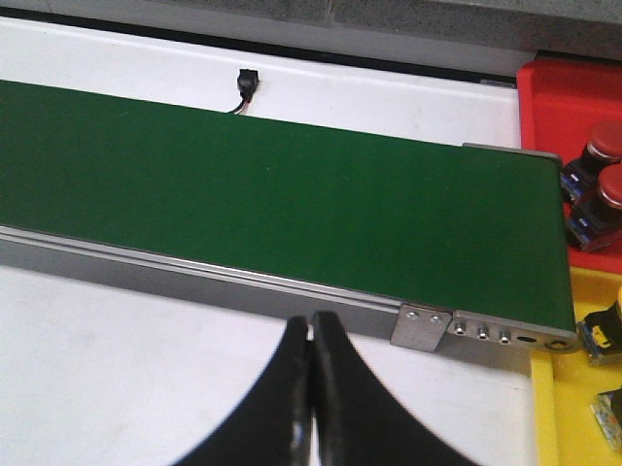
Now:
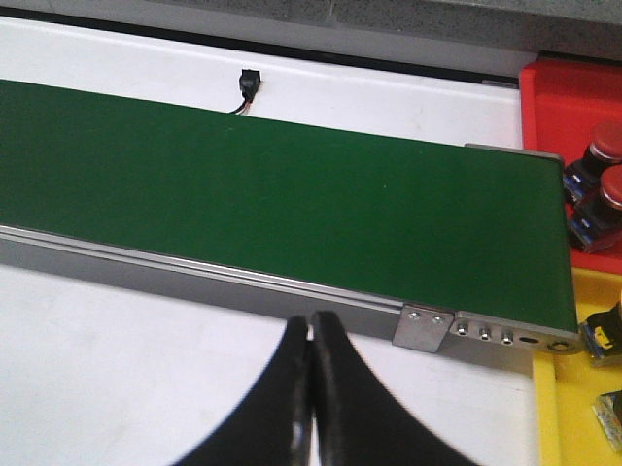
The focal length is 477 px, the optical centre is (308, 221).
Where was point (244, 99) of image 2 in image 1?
[242, 99]
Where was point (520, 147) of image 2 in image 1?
[518, 146]
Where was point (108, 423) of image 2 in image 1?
[106, 423]
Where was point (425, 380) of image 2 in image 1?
[423, 379]
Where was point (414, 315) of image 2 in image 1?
[412, 314]
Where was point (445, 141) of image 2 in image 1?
[443, 140]
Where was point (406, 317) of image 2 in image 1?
[404, 317]
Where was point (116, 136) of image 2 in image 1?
[113, 136]
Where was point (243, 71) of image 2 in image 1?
[241, 71]
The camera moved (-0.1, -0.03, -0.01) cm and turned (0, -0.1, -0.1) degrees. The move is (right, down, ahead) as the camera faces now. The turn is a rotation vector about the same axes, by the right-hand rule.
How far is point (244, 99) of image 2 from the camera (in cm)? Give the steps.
Match in image 1: (242, 99)
Lens distortion: small
With the camera's turn undone = (242, 99) rotated by (0, 0.1, 0.1) degrees = (243, 99)
Parallax in x = 243 - 244 = -1 px, too small to triangulate
Estimated depth ≈ 52.5 cm
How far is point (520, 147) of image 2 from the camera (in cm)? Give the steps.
Match in image 1: (518, 146)
Lens distortion: small
With the camera's turn undone = (518, 146) rotated by (0, 0.1, 0.1) degrees = (519, 146)
Parallax in x = 519 - 520 = -1 px, too small to triangulate
Estimated depth ≈ 48.8 cm
